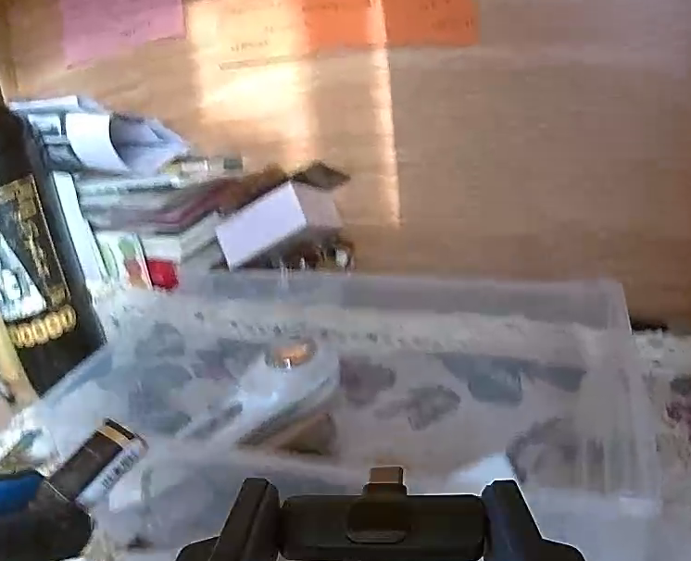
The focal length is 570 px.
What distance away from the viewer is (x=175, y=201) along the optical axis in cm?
38.1

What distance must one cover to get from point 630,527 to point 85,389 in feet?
1.14

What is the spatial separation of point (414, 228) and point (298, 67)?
0.15m

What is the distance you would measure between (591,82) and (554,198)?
3.52 inches

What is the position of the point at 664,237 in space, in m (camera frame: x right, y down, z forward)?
(0.228, -0.037, 0.366)

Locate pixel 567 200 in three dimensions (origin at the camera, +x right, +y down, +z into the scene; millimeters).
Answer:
(157, -61, 386)

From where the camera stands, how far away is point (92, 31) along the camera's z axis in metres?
0.46

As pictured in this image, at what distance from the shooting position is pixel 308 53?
411mm

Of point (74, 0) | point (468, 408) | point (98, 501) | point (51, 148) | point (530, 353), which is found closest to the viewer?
point (98, 501)

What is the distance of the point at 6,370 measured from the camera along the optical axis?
423mm

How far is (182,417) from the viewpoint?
0.33 m

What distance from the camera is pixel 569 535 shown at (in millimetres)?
155

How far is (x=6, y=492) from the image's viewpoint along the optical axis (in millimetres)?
153

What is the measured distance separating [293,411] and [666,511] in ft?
0.64

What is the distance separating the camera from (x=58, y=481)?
16.0cm

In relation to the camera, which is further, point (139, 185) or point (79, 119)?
point (139, 185)

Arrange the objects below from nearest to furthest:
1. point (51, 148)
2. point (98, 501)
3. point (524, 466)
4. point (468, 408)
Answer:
1. point (98, 501)
2. point (524, 466)
3. point (468, 408)
4. point (51, 148)

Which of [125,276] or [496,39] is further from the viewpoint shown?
[125,276]

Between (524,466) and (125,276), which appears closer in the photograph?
(524,466)

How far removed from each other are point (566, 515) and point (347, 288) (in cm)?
20.8

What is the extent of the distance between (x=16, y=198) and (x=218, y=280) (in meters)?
0.15

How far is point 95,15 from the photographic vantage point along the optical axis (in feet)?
1.49

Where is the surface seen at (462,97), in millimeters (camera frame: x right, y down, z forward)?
(81, -131, 386)
